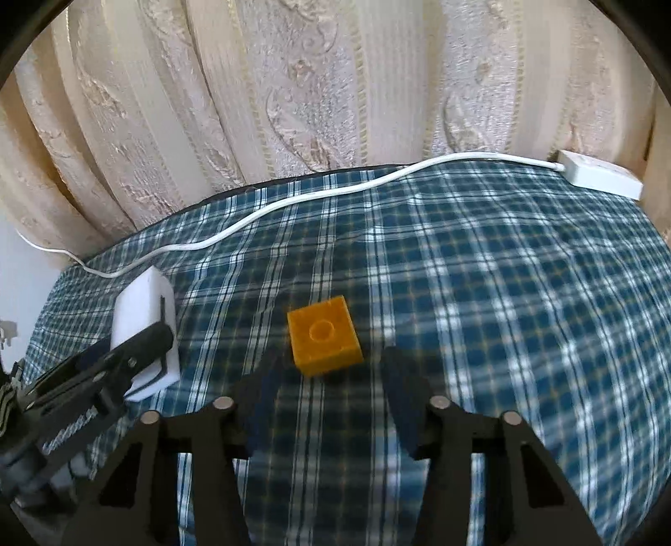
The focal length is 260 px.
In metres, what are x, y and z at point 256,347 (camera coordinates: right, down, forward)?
(-0.039, 0.032, 0.128)

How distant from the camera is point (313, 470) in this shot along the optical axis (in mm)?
84

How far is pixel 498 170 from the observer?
0.593ft

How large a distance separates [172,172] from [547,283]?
36.7 centimetres

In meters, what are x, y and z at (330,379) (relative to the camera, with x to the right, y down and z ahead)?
(0.000, 0.041, 0.109)

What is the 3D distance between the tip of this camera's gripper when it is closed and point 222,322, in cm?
6.9

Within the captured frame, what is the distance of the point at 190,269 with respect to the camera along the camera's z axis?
18.5cm

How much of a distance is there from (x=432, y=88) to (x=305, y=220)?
176 millimetres

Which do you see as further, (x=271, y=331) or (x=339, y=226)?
(x=339, y=226)

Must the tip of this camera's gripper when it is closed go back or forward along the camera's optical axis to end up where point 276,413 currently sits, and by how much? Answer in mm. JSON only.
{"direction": "back", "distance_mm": 26}

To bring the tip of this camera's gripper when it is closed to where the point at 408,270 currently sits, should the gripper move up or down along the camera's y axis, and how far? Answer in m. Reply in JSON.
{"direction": "up", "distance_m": 0.045}

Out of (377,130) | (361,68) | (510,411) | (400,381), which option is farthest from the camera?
(377,130)

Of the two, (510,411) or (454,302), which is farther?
(454,302)

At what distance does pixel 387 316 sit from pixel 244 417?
8.0 cm

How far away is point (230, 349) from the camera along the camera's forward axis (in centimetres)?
13.0

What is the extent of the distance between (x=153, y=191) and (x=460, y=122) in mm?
377

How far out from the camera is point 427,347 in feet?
0.35

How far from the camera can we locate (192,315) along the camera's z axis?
15.3 centimetres

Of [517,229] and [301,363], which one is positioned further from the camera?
[517,229]

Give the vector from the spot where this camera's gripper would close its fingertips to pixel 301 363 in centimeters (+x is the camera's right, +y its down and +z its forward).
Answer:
(-1.4, -0.4, -2.3)

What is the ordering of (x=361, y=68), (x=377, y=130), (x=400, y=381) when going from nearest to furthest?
(x=400, y=381) → (x=361, y=68) → (x=377, y=130)

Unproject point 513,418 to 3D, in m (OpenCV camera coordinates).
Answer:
(0.062, 0.045, 0.062)

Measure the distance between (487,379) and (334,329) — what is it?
0.237ft

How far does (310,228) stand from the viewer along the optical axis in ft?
0.59

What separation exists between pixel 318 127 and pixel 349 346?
217 mm

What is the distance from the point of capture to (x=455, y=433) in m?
0.06

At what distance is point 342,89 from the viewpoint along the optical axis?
0.18m
